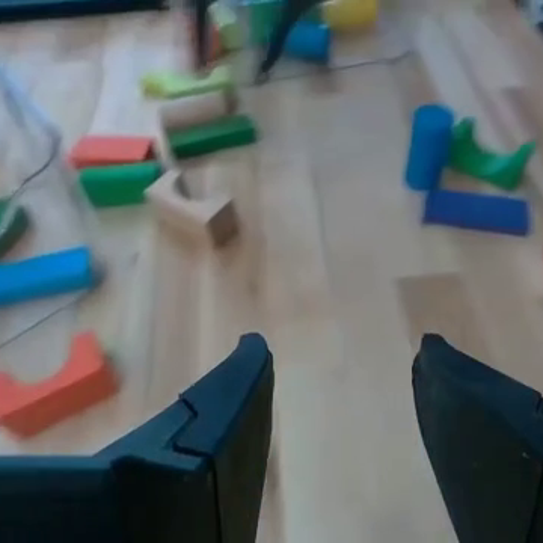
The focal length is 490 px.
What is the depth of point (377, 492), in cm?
25.2
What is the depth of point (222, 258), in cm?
35.2
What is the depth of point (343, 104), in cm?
45.9
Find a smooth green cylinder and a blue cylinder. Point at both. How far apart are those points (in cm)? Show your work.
Smooth green cylinder: pixel (115, 186), depth ≈ 37.3 cm
Blue cylinder: pixel (430, 145), depth ≈ 35.0 cm
Difference across the image ≈ 23.6 cm
Depth difference = 37.3 − 35.0 = 2.3 cm
Distance = √(difference across the image² + depth difference²) = √(23.6² + 2.3²) = 23.7 cm
